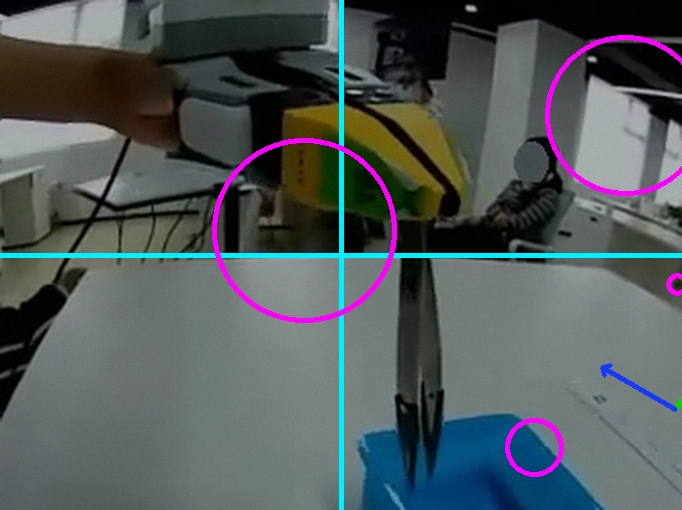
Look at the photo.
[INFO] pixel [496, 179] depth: 4.25 m
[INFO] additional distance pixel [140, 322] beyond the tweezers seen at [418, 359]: 0.34 m
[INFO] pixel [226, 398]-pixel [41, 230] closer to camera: Pixel [226, 398]
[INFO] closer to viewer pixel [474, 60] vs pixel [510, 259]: Pixel [510, 259]
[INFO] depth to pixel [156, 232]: 3.71 m
